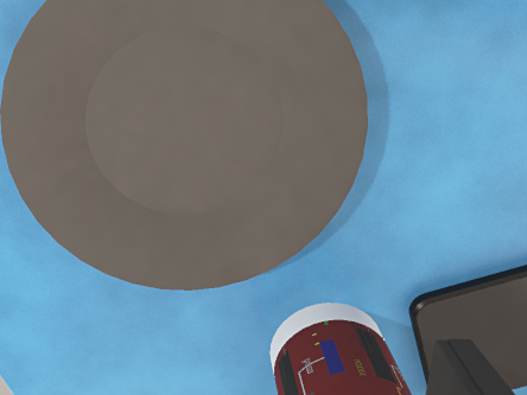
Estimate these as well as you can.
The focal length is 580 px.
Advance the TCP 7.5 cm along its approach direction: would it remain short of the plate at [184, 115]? Yep
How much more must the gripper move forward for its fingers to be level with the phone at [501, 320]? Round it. 19 cm
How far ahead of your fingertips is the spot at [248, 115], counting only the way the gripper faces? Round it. 19 cm
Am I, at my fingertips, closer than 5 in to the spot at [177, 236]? Nope
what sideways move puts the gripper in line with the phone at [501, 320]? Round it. 16 cm to the right
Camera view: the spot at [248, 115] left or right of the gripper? Right
